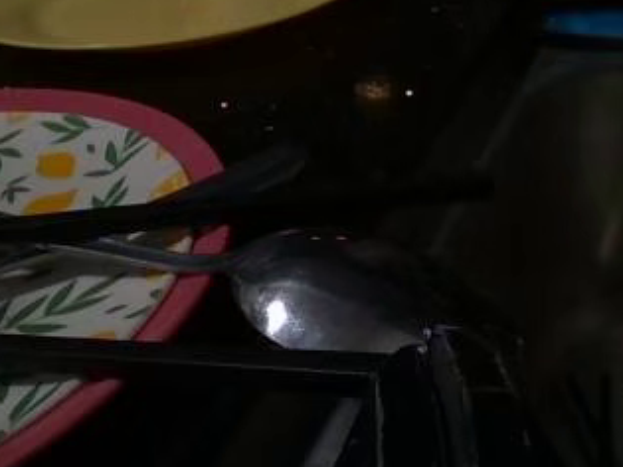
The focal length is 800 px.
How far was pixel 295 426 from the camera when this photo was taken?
0.207m

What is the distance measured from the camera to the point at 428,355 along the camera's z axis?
0.095m

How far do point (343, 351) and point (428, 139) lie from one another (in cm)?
17.8

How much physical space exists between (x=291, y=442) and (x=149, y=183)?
0.099 metres

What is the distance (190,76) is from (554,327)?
0.237m

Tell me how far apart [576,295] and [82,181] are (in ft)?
0.926

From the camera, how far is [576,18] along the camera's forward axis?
40.5 cm

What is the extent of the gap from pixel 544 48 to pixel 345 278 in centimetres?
28.2

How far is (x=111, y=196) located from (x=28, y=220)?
0.054 m

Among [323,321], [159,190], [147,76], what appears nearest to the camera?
[323,321]

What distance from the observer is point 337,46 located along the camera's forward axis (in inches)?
15.29

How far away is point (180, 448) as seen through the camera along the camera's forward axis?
0.183 m

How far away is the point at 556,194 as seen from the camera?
0.405 m

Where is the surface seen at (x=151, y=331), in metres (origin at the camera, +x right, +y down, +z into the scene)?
(-0.037, 0.023, 0.189)

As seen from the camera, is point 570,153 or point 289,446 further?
point 570,153

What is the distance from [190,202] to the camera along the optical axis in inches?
8.30

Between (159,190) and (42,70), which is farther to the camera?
(42,70)

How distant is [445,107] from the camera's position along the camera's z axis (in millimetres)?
328

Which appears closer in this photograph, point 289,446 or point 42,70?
point 289,446

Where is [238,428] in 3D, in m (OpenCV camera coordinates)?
(-0.018, 0.048, 0.196)

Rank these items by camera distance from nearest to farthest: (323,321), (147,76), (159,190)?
(323,321)
(159,190)
(147,76)

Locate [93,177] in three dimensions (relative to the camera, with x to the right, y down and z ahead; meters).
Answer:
(-0.071, -0.019, 0.269)

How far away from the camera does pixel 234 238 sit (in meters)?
0.213
